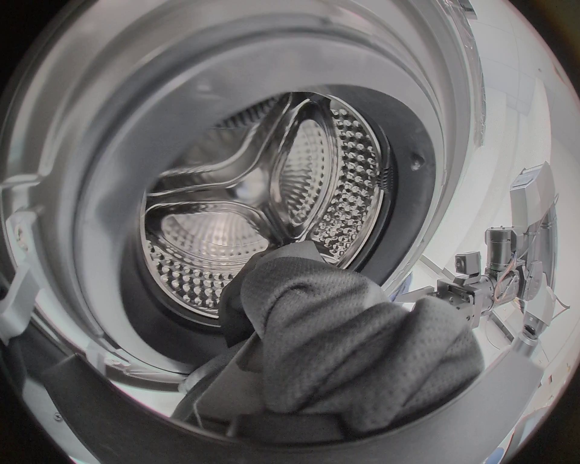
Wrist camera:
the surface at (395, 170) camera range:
146 mm
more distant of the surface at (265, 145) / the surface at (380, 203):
The surface at (265, 145)
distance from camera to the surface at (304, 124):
321 mm
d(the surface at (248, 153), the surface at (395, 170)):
258 mm
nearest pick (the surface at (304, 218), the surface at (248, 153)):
The surface at (248, 153)
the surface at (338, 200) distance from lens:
441 mm
